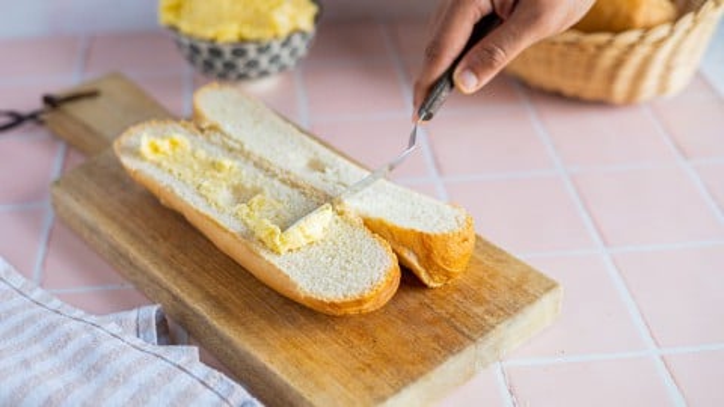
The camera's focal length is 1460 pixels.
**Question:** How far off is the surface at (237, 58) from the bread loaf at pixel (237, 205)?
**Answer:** approx. 8 inches

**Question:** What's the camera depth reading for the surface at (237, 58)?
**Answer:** approx. 45 inches

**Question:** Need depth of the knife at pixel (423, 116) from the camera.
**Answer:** approx. 37 inches

